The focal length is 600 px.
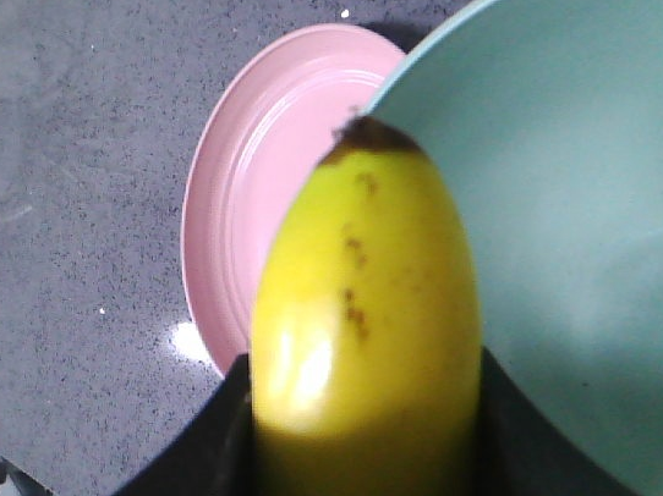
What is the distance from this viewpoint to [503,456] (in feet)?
0.26

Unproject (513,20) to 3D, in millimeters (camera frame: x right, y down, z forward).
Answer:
(48, -60, 156)

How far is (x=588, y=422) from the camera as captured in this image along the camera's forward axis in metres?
0.21

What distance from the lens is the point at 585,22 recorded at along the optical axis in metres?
0.15

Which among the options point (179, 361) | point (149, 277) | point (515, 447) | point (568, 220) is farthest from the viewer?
point (149, 277)

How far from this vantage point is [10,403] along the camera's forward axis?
2.014 feet

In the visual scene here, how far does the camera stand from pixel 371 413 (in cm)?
7.7

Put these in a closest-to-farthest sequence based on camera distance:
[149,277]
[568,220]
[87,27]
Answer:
[568,220]
[149,277]
[87,27]

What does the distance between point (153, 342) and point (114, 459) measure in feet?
0.32

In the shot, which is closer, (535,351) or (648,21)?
(648,21)

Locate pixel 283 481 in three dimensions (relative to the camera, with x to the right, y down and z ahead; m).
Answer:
(-0.006, 0.030, 0.078)

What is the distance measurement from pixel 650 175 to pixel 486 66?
67 millimetres

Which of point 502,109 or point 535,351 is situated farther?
point 535,351

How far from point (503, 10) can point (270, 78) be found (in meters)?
0.20

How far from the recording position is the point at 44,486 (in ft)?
1.77

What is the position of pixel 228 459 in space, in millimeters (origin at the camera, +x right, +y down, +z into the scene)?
(-13, 27, 79)

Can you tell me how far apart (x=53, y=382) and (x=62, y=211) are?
0.16m

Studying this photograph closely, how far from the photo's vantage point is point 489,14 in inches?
6.11

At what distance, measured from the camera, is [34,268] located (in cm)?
60.7

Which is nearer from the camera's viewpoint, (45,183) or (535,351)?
(535,351)

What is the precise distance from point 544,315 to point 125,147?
390 mm

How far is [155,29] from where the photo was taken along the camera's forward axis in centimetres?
48.1

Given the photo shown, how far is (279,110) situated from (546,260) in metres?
0.19
